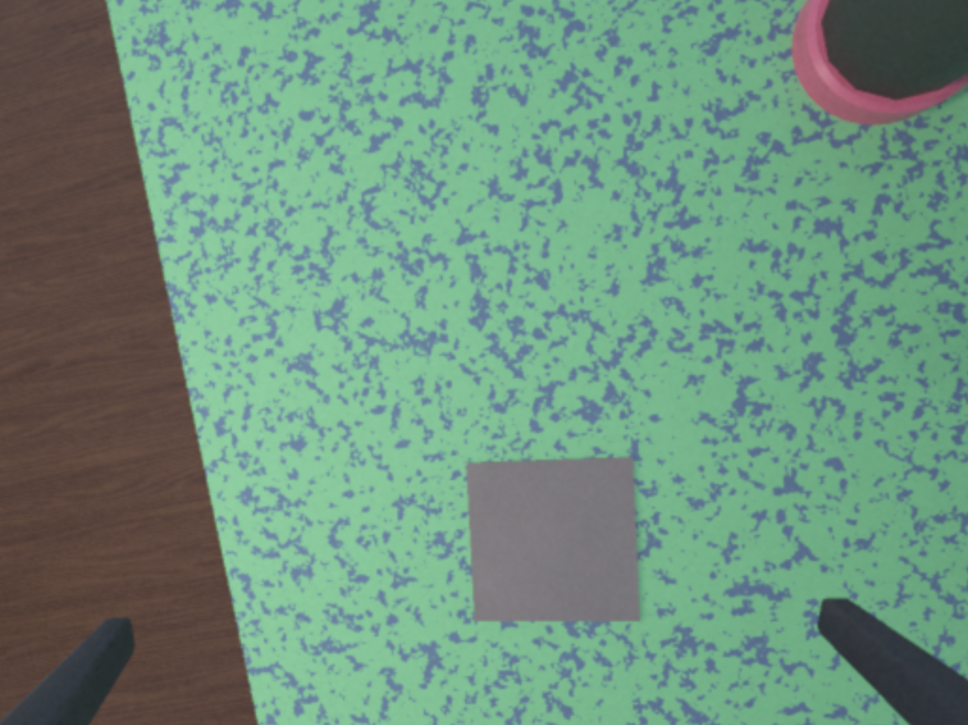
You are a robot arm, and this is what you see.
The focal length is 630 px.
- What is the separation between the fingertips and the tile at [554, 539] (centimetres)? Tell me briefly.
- Estimated at 28.7 cm.
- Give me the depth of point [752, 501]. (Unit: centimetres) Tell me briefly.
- Looks like 35.9 cm.
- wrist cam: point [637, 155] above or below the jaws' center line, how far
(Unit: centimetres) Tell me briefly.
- 9.1 cm up relative to the gripper axis.
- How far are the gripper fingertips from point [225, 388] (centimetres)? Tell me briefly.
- About 32.8 cm.
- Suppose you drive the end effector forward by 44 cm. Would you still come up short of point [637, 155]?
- No
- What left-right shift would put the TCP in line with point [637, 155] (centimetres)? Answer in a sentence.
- It comes to 12.2 cm to the right.
